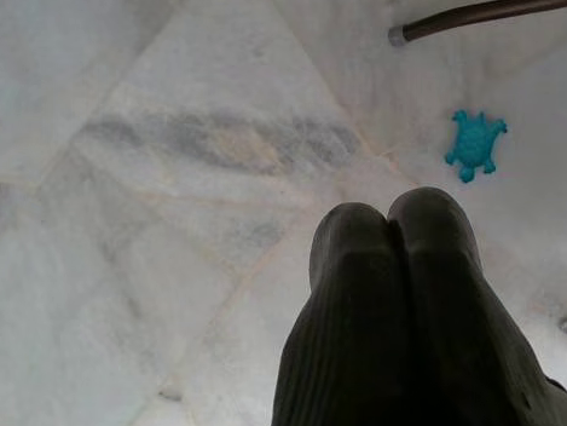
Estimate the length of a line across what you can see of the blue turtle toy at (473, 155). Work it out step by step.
True span ≈ 8.9 cm
Endpoints: (469, 180), (482, 112)
Apparent span = √((482 - 469)² + (180 - 112)²) = 69 px
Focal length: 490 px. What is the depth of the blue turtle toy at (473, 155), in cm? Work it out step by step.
Distance from the camera = focal length × true span / apparent span = 490 × 8.9 / 69 = 63.2 cm
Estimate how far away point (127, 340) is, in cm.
67.3
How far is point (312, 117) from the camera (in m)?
0.667
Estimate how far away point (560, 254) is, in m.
0.631
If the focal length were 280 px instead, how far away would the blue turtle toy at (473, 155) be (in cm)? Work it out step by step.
Distance from the camera = focal length × true span / apparent span = 280 × 8.9 / 69 = 36.1 cm
